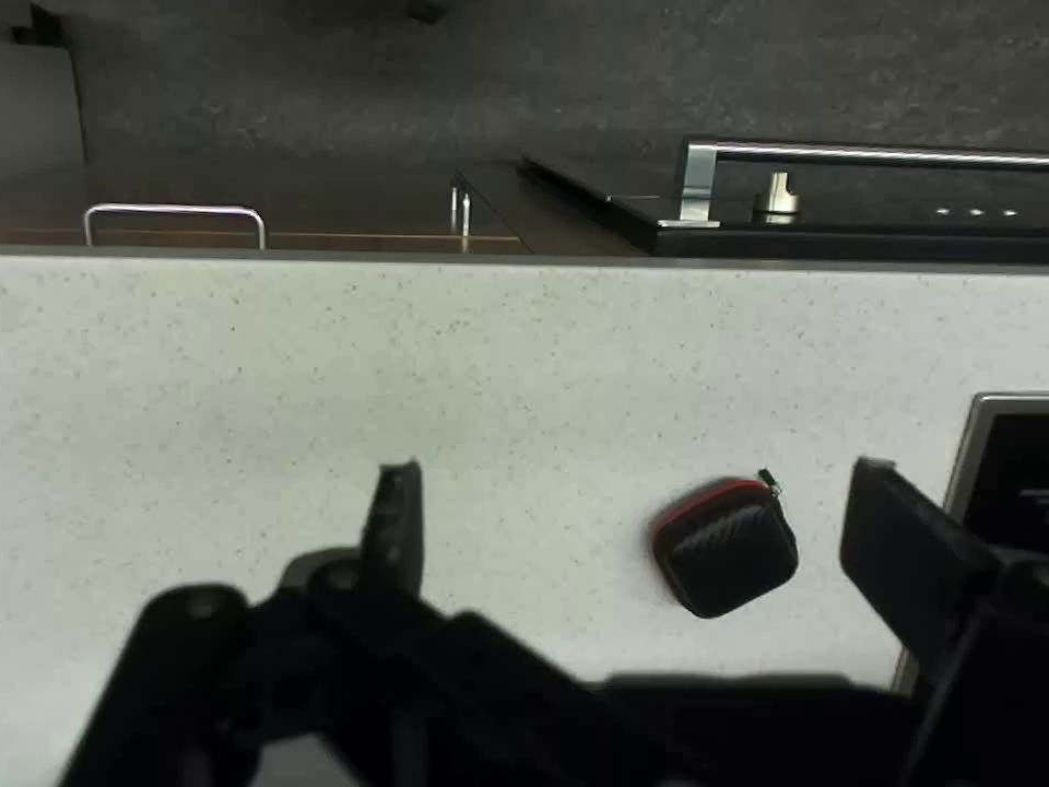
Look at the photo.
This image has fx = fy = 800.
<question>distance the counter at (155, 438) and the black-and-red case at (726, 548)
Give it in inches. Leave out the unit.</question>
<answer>12.3</answer>
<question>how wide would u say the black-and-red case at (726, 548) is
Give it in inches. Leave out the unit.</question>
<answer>3.0</answer>
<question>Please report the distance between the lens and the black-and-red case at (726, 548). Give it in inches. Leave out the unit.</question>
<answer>17.6</answer>
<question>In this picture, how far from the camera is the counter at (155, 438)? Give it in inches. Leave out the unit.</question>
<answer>16.4</answer>
